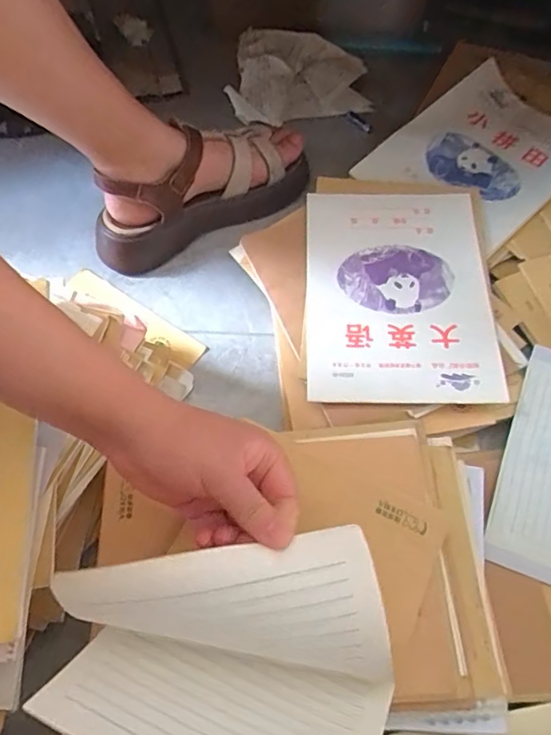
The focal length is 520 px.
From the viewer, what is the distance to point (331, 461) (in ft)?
1.42

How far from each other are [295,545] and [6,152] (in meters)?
0.68

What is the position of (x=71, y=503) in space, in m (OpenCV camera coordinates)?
(-0.167, 0.112, 0.429)

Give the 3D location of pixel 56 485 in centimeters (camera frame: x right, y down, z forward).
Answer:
(-16.7, 9.0, 39.9)

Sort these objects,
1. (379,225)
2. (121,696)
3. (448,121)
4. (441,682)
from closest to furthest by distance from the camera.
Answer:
1. (121,696)
2. (441,682)
3. (379,225)
4. (448,121)

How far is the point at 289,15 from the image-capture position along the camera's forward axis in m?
0.79

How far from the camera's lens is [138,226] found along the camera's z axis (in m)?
0.58

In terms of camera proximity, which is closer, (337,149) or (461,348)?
(461,348)

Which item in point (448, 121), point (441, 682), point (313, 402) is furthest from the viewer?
point (448, 121)

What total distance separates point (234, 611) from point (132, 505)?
15.9 cm

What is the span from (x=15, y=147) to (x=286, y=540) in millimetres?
674

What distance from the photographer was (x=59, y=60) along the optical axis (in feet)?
1.39

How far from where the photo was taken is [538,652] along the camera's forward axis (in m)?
0.43

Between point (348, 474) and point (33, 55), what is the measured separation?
409 mm

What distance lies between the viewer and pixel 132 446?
1.016ft

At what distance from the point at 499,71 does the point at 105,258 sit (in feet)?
1.84

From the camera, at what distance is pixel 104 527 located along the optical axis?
413 mm

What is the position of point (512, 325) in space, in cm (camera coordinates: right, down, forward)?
(24.5, -4.3, 54.2)

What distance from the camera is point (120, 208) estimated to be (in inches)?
22.42

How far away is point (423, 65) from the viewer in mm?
795

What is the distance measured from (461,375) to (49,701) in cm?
40.4

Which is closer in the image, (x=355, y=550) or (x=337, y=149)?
(x=355, y=550)

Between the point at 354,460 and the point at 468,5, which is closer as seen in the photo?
the point at 354,460
